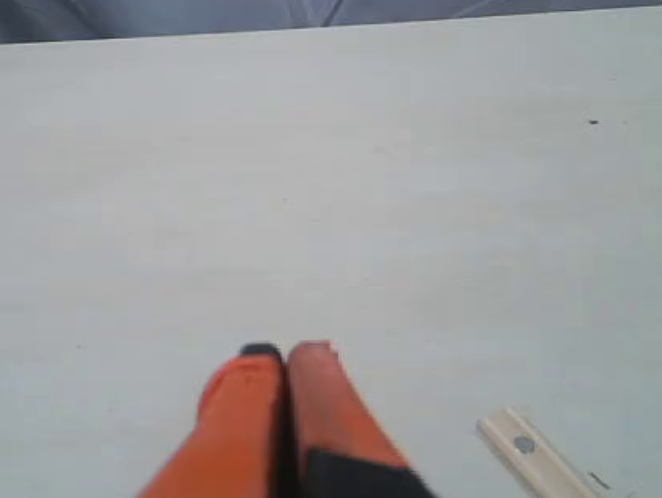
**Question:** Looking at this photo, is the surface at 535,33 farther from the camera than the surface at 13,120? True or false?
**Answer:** true

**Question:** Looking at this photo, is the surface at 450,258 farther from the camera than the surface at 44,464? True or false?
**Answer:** true

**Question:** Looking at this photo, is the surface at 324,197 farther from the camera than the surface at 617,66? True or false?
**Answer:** false

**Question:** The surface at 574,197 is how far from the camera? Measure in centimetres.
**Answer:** 47.6 centimeters

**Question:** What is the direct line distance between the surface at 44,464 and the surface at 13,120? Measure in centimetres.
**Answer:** 30.5 centimeters

